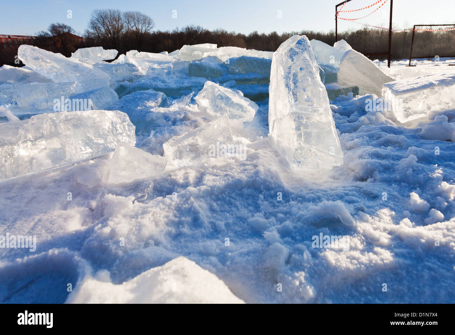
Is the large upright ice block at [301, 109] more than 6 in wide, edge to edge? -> yes
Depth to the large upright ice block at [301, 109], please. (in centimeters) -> 153.3 cm
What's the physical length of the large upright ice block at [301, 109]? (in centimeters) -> 70.0 cm
